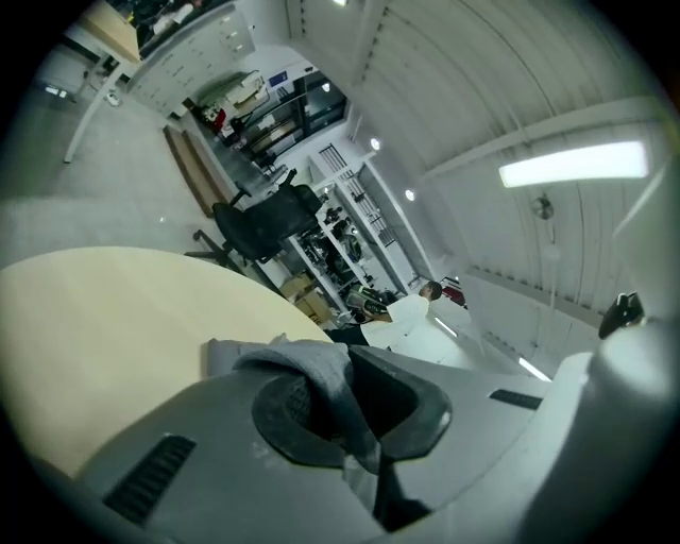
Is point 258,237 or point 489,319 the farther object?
point 489,319

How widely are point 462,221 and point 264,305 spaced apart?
113.98 inches

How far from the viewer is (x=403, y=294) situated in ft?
8.00

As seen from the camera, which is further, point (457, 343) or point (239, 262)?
point (457, 343)

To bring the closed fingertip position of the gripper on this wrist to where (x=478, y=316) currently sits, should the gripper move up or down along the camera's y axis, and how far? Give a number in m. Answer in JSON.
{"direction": "down", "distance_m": 1.017}

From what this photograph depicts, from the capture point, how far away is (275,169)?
5991 millimetres

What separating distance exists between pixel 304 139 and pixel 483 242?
23.988 feet

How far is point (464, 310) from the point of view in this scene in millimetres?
4070

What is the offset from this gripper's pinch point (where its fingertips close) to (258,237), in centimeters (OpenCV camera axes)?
(-77.6, -34.4, 122.0)

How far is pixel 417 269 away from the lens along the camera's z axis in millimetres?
2456

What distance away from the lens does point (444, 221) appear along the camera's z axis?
2.42 metres

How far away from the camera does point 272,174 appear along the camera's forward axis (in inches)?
237.77

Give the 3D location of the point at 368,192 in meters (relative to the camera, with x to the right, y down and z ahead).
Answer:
(0.357, -1.145, 2.237)

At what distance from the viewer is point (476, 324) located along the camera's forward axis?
3.06m

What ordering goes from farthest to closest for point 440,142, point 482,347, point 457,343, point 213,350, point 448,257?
point 457,343 → point 482,347 → point 448,257 → point 440,142 → point 213,350

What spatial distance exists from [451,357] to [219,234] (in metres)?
6.30

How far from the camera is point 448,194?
2.10 meters

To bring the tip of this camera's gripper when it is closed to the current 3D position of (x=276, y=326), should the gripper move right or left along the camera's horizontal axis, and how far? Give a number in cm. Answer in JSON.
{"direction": "left", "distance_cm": 17.7}

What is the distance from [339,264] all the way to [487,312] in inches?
136.47

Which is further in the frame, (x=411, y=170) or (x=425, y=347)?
(x=425, y=347)

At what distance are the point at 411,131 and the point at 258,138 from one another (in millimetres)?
4925

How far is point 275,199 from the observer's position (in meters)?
1.39

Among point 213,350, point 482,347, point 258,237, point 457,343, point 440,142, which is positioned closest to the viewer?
point 213,350

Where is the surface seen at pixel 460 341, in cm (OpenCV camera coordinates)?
(380.7, 236.0, 431.6)

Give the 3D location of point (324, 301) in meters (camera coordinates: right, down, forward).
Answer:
(-0.228, 0.369, 1.840)

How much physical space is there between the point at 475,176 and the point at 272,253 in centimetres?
241.8

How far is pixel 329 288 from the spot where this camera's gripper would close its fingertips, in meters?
1.78
